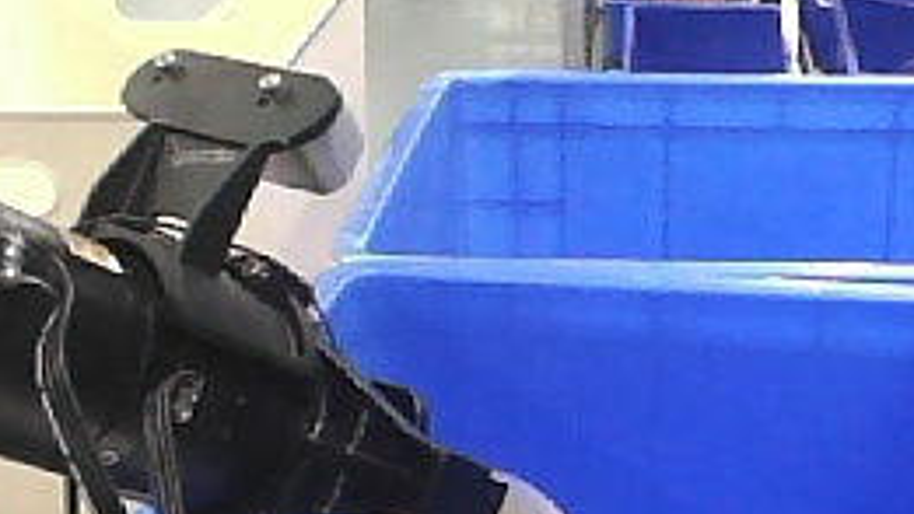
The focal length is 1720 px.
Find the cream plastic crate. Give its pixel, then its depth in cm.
(15, 54), 108.3 cm
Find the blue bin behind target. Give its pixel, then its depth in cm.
(485, 166), 105.3 cm
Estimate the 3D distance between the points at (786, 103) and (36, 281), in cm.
70.4
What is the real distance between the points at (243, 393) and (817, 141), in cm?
65.7
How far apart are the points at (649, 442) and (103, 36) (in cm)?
53.4
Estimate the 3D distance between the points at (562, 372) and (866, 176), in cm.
36.3
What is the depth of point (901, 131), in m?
1.030
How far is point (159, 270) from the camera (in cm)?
42.2
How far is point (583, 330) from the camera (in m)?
0.741
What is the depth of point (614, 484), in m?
0.770
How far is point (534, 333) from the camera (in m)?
0.743
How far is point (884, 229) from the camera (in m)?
1.055
